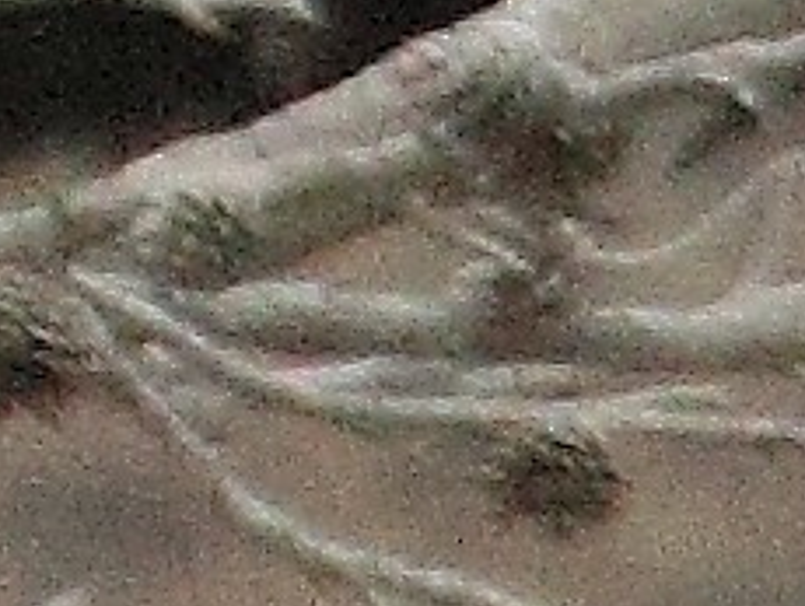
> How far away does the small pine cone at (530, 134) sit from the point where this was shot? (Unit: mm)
1432 mm
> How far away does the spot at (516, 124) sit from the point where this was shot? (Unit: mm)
1427 mm
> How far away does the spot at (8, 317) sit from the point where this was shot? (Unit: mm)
1712 mm
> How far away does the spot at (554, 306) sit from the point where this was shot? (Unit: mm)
1563 mm
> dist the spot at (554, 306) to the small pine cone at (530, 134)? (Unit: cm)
13.7 cm
